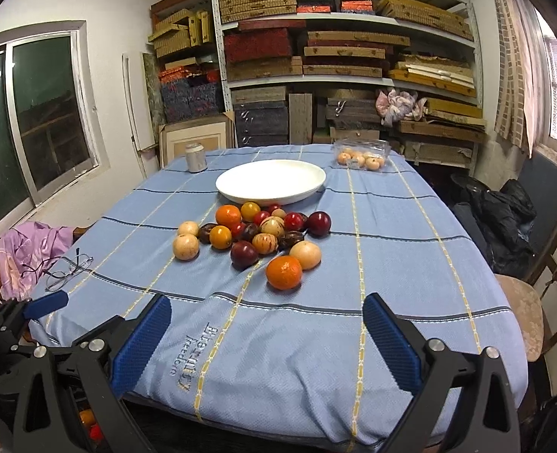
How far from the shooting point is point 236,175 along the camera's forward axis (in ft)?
1.98

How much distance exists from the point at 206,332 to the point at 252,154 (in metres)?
0.70

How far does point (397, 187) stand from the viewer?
536mm

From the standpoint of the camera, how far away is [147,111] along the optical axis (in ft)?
4.87

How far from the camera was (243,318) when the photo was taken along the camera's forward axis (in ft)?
0.86

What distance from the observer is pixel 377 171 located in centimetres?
63.2

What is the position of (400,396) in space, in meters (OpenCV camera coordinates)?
(0.122, 0.163, 0.158)

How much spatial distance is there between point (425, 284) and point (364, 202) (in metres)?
0.25

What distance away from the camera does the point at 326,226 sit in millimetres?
381

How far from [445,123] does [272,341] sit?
170.1cm

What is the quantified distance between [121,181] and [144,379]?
1.64 metres

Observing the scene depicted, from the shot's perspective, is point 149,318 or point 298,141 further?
point 298,141

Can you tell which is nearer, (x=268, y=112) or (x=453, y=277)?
(x=453, y=277)

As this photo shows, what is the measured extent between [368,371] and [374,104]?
1.60 meters

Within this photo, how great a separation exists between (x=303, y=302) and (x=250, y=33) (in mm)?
1585

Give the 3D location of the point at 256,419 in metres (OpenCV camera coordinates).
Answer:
(-0.017, 0.177, 0.159)

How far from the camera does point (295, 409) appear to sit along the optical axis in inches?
6.49

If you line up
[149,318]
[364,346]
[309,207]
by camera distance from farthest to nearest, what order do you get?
[309,207]
[364,346]
[149,318]

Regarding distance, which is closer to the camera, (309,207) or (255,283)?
(255,283)

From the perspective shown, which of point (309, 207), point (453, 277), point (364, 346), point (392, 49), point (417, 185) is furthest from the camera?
point (392, 49)

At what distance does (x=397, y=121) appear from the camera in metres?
1.26

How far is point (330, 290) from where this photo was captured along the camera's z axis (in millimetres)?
293

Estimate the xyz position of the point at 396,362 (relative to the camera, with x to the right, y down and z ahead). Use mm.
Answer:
(47, 52, 71)
